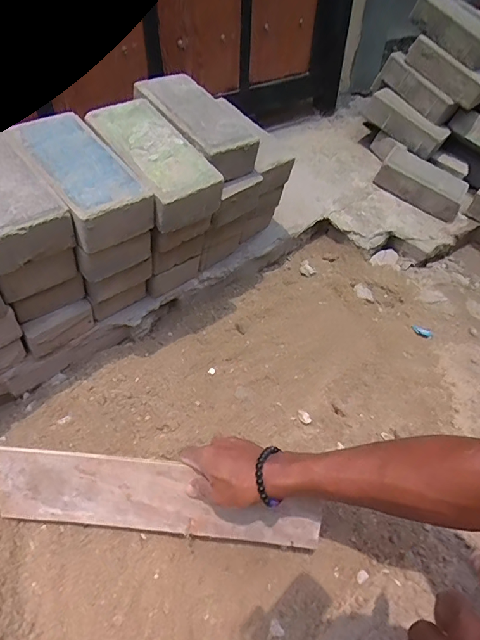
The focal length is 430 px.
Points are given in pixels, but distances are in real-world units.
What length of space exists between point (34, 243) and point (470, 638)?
52.6cm

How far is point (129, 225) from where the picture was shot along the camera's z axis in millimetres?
561

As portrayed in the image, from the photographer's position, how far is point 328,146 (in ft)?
3.65

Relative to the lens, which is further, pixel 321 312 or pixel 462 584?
pixel 321 312

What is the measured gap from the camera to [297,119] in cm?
111.2

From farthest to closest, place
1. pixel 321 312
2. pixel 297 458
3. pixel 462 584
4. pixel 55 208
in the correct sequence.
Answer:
1. pixel 321 312
2. pixel 462 584
3. pixel 55 208
4. pixel 297 458

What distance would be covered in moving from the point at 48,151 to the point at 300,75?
74.0cm

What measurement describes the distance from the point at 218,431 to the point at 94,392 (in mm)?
207

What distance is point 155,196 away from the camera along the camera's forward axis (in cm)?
55.6

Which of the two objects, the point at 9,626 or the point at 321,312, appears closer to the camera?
the point at 9,626

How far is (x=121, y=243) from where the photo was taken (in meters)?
0.59

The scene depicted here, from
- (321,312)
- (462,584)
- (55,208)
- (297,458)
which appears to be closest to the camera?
(297,458)

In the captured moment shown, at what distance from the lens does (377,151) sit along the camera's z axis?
1.14m

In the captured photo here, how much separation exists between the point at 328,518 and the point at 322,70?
1029 millimetres

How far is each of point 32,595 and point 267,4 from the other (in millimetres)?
1095

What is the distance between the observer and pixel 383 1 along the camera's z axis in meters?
1.11

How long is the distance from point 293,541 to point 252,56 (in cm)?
94.4

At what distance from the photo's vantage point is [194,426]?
664 mm

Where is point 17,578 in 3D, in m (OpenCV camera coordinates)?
(-0.268, 0.311, 0.516)

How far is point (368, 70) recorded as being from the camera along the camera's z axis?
1.24 m

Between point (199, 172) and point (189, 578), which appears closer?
point (189, 578)

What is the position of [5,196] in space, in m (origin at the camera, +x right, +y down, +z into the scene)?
(-0.270, -0.142, 0.494)

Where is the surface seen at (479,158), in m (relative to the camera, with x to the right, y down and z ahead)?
(0.602, -0.405, 1.077)
